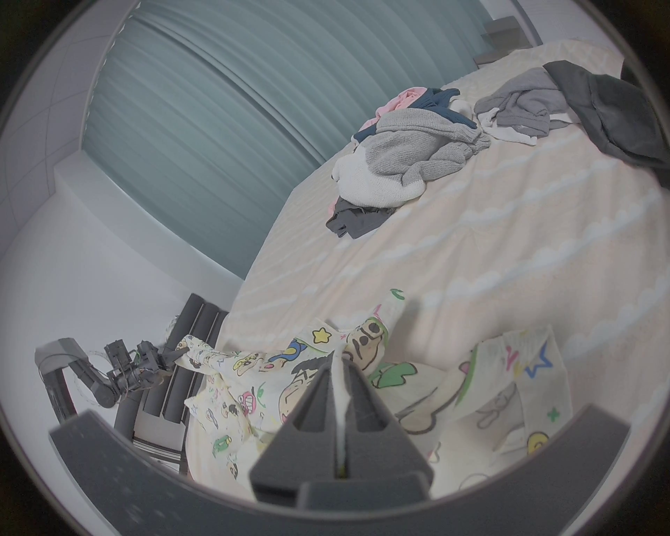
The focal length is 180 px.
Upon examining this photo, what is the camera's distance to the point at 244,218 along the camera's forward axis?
1.510 metres

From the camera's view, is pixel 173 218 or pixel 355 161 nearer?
pixel 355 161

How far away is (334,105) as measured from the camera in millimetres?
878

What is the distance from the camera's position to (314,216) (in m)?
0.525

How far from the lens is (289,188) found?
1.317 m

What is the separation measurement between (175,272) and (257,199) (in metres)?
1.132

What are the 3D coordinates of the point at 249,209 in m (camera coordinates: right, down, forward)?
(-0.742, -0.513, 1.446)

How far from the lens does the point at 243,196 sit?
4.459 feet

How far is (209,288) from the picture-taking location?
170.4 cm

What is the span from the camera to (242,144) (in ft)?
3.450

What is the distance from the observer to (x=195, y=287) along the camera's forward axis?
1.581 meters

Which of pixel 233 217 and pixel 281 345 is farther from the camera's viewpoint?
pixel 233 217

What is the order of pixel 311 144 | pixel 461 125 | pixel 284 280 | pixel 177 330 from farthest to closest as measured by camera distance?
pixel 177 330
pixel 311 144
pixel 284 280
pixel 461 125

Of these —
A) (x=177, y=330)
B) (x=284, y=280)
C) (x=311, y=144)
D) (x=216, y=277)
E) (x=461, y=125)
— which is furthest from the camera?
(x=216, y=277)

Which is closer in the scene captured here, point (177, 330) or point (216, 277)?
point (177, 330)

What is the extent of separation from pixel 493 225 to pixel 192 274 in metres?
2.183

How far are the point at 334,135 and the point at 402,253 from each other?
1.168 m

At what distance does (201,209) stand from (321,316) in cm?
179.6

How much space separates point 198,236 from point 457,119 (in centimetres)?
214.2

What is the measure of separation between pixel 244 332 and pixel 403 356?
0.383 meters

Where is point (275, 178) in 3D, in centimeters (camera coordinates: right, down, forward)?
(-45.5, -68.3, 125.7)

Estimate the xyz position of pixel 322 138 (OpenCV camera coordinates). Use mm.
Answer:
(-82, -853, 1027)

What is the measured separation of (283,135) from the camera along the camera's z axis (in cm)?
102.0
